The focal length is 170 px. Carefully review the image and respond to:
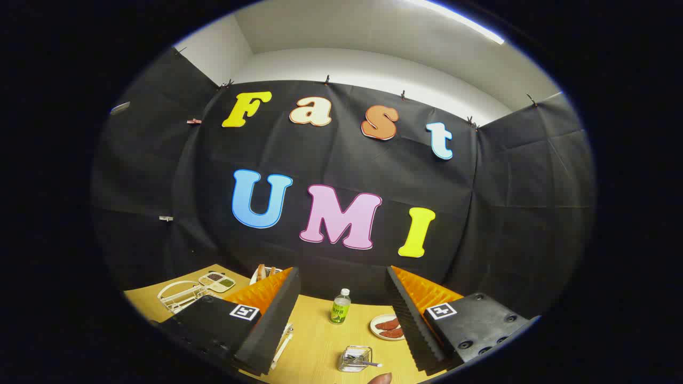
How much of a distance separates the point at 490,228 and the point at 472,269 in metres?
0.283

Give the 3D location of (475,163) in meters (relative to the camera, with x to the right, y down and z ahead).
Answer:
(0.834, -0.263, 0.883)

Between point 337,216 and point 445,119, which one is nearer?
point 337,216

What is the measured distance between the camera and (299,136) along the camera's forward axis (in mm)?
807

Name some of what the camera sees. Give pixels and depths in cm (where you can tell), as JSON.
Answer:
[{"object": "green-labelled bottle", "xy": [340, 306], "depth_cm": 49.5}, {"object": "compartment tray", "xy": [216, 281], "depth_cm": 54.3}, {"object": "wooden table", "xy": [315, 330]}, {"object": "white wire dish rack", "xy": [179, 297]}, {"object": "small clear basket", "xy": [355, 358]}]

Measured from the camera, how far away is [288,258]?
773mm

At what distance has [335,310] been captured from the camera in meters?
0.496

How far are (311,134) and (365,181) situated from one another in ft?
1.255

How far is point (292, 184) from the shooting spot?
0.791 m

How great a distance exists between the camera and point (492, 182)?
0.761 m

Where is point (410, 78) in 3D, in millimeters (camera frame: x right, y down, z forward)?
(482, -1035, 929)

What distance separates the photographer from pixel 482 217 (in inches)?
30.54

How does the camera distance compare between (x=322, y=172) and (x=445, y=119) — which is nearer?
(x=322, y=172)

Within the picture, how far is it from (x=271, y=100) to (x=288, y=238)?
90.2 cm

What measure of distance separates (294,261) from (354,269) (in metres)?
0.293

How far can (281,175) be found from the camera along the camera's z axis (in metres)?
0.788

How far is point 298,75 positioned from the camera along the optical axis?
87.5 cm

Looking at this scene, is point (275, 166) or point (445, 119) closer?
point (275, 166)
